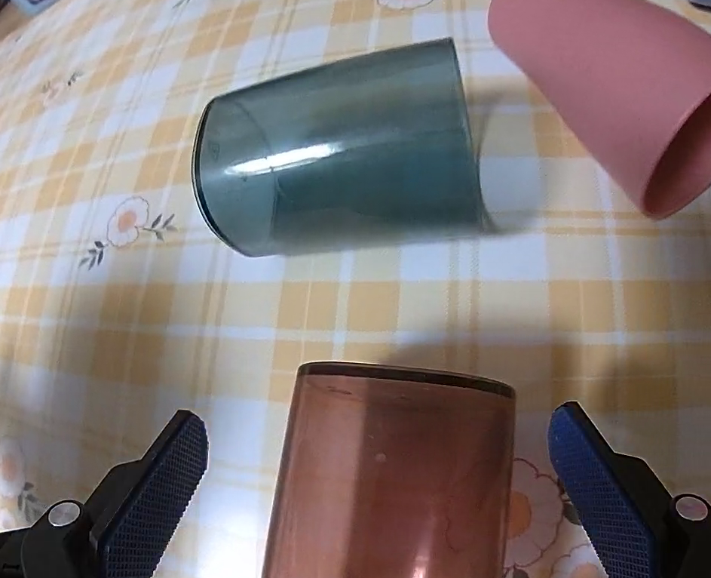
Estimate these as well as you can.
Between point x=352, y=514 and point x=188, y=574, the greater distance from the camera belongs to point x=188, y=574.
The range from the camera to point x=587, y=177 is 17 cm.
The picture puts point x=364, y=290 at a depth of 18 cm.
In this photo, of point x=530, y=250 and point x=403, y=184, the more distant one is point x=530, y=250.
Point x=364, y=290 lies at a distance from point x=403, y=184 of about 6 cm.
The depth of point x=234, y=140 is 14 cm.
